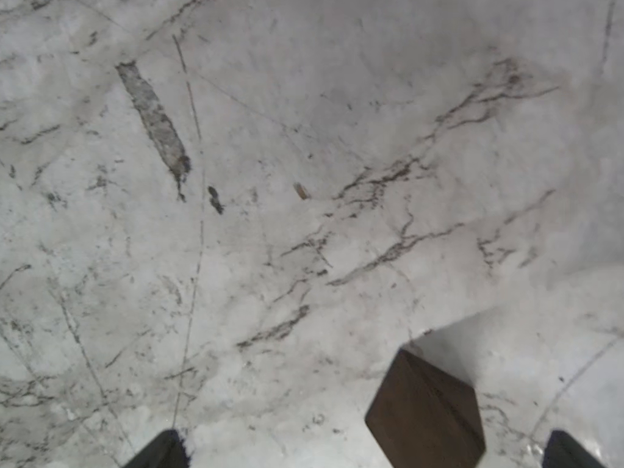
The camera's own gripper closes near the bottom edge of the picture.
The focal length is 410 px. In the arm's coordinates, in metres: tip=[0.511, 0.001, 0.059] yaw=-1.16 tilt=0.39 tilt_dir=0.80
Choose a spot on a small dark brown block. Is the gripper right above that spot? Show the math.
Small dark brown block: at (426, 413)
Spot straight below the gripper: (382, 368)
Gap right in the picture ≈ 0.015 m
Gap up in the picture ≈ -0.006 m
Picture right, in the arm's axes = (cos(yaw), sin(yaw)) = (cos(-1.16), sin(-1.16)) = (0.399, -0.917)
Picture up, in the arm's axes = (-sin(yaw), cos(yaw)) = (0.917, 0.399)
Move = gap right × picture right + gap up × picture up = 0.015 × (0.399, -0.917) + (-0.006) × (0.917, 0.399) = (0.000, -0.016) m
Target = tip + move = (0.511, 0.001) + (0.000, -0.016) = (0.511, -0.015) m
Distance to move = √(0.000² + (-0.016)²) = 0.016 m
Lined up (within 0.02 m)? 0.016 < 0.02, so yes
